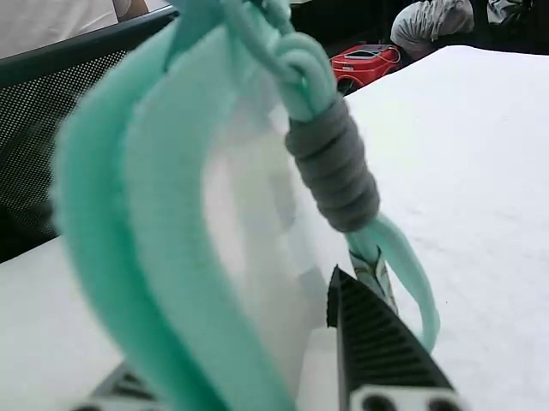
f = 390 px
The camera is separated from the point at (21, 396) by 0.28 m.
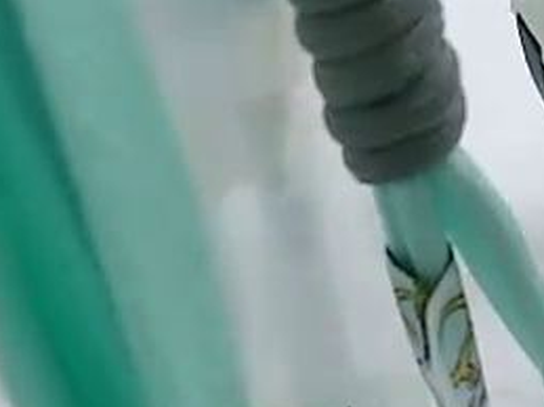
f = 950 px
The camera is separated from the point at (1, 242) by 0.07 m.
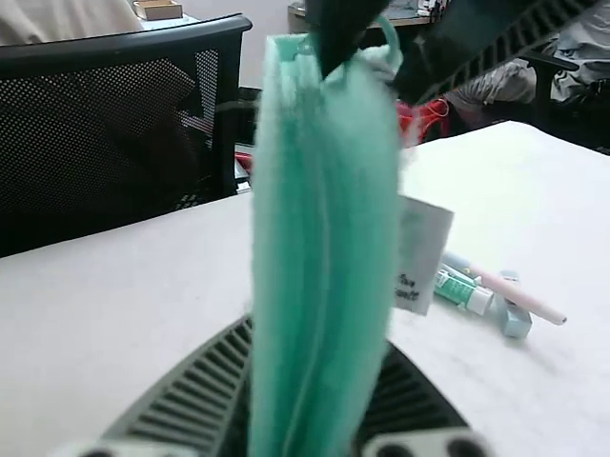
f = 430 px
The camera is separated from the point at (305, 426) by 0.09 m.
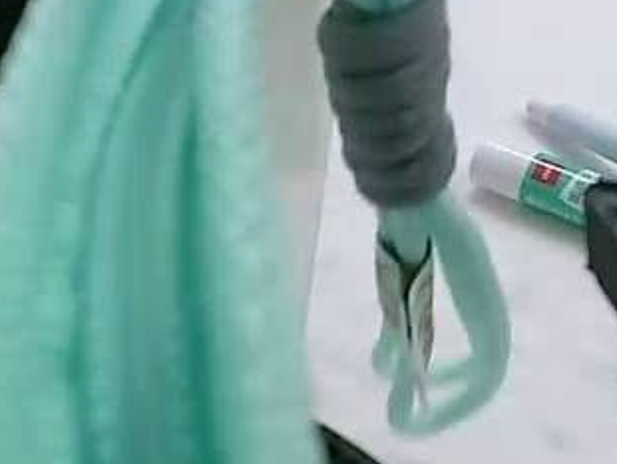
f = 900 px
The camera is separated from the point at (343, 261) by 0.31 m.
